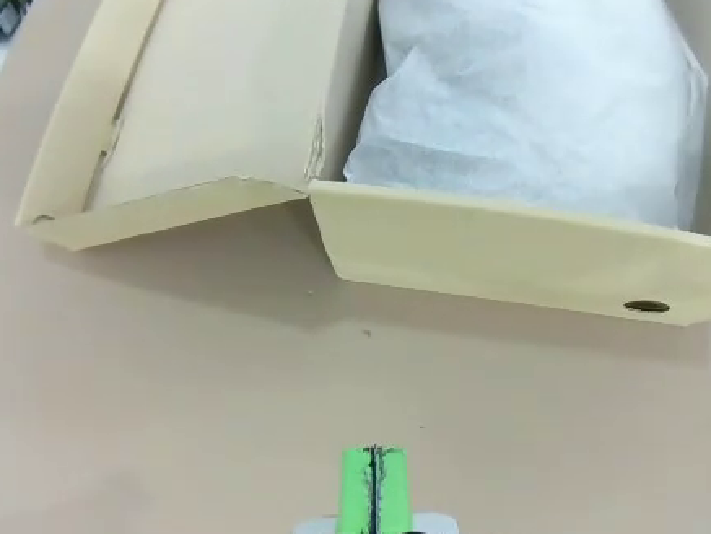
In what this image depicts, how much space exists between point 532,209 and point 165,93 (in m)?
0.291

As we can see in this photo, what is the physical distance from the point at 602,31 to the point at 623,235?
13.1cm

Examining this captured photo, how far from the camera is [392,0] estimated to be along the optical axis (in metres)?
0.315

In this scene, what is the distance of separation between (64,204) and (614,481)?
376mm

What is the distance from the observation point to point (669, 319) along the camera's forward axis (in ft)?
0.990

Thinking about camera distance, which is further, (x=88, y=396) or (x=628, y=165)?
(x=88, y=396)

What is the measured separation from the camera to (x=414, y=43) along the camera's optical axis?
294mm

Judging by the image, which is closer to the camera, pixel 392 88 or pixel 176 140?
pixel 392 88

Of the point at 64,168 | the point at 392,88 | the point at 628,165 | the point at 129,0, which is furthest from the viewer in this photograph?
the point at 129,0

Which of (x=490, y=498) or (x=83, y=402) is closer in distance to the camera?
(x=490, y=498)

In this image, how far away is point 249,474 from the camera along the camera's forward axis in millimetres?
308

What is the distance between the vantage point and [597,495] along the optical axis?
0.289 meters

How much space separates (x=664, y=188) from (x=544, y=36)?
0.307 feet

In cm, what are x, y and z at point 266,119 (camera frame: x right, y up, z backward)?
(-5.8, 9.7, -37.6)

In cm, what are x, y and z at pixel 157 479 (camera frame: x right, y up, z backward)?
(-11.4, -12.2, -31.0)

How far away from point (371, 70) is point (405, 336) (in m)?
0.150

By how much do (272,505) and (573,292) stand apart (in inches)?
7.72

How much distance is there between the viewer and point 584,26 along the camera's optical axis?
0.897ft

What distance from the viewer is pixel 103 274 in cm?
35.3

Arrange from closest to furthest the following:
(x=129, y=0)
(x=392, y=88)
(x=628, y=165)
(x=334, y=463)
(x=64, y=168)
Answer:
1. (x=628, y=165)
2. (x=392, y=88)
3. (x=334, y=463)
4. (x=64, y=168)
5. (x=129, y=0)

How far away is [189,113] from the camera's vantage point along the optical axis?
386 mm

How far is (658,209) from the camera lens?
250 millimetres

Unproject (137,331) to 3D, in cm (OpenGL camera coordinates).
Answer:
(-13.2, -3.8, -33.9)
